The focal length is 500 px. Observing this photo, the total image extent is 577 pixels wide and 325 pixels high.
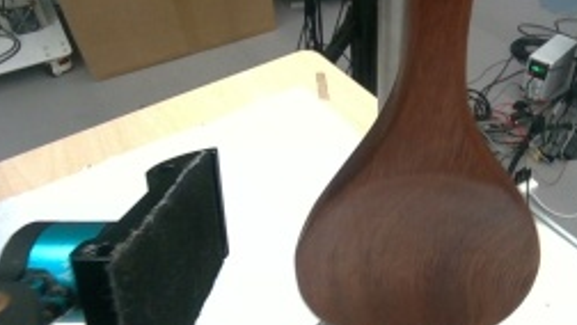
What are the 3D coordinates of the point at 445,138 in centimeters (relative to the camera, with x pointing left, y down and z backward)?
(-3.6, -0.6, -11.1)

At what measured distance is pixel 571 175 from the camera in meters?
1.306

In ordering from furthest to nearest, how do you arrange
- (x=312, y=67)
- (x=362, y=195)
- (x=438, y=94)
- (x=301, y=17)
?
(x=301, y=17)
(x=312, y=67)
(x=362, y=195)
(x=438, y=94)

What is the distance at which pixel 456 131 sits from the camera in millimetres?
109

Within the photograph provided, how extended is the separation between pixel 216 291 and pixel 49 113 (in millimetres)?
1646

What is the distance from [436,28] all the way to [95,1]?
1937mm

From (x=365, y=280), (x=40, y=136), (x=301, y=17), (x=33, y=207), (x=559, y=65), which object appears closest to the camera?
(x=365, y=280)

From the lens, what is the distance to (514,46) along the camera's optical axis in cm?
183.8

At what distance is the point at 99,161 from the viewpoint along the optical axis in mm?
596

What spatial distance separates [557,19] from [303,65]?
1.766 m

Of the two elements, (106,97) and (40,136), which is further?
(106,97)

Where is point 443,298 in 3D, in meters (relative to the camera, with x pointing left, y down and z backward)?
(-0.050, 0.044, -0.157)

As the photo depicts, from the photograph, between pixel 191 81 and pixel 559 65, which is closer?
pixel 559 65

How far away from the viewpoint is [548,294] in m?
0.376

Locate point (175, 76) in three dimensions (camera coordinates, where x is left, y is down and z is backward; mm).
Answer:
(420, -326, -1962)

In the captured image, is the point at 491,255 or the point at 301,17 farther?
the point at 301,17

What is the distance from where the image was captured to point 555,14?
2.002 meters

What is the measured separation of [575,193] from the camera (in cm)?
126.0

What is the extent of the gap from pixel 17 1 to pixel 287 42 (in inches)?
42.64

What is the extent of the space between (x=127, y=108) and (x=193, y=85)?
243 millimetres

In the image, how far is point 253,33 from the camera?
7.029ft

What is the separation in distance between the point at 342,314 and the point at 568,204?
1296 mm

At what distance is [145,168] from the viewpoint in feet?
1.831
